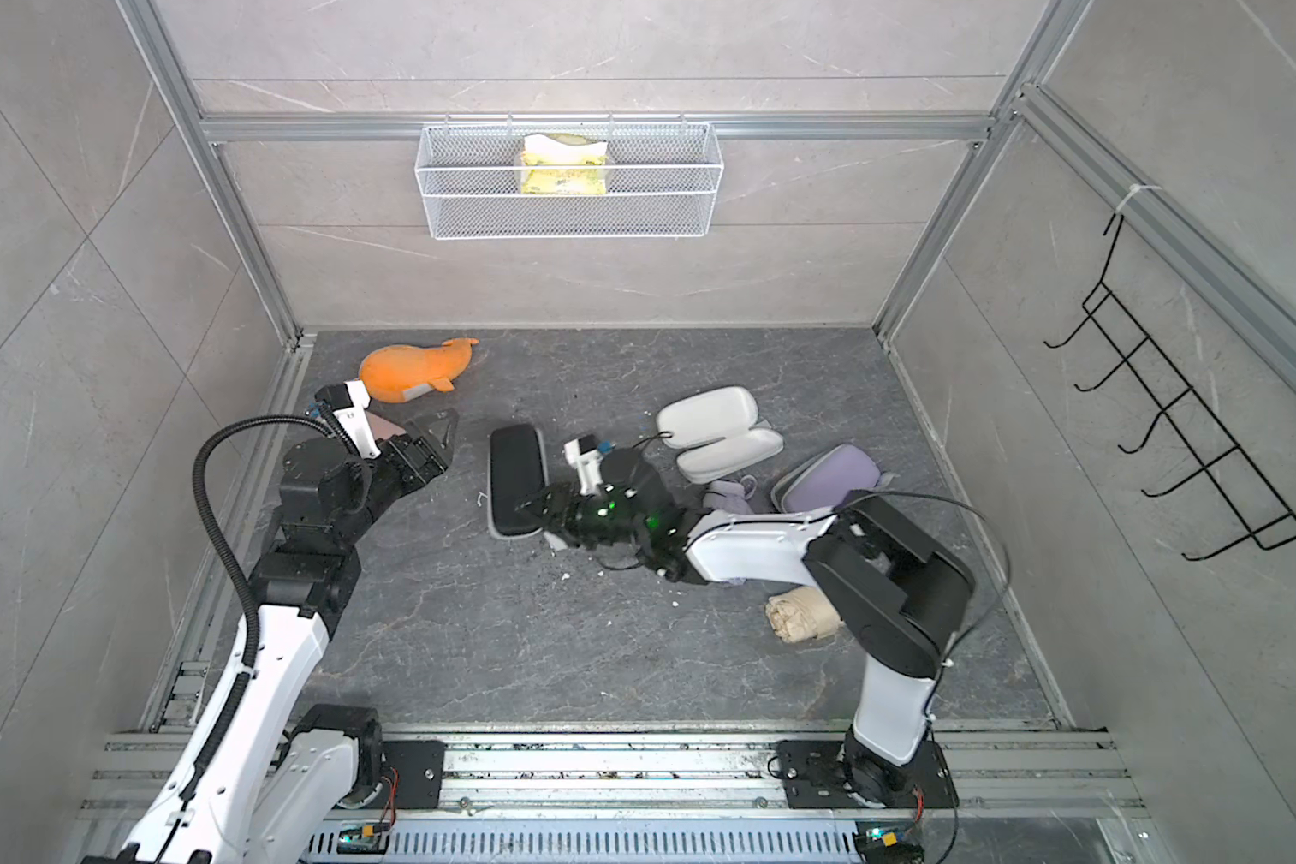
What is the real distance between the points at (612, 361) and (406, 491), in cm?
58.6
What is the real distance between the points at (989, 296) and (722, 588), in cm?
63.0
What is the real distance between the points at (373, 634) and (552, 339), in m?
0.612
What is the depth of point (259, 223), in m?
1.091
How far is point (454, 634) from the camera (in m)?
0.861
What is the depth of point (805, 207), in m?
1.061
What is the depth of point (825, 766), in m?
0.754
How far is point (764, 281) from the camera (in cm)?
118.4
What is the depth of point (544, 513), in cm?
80.9
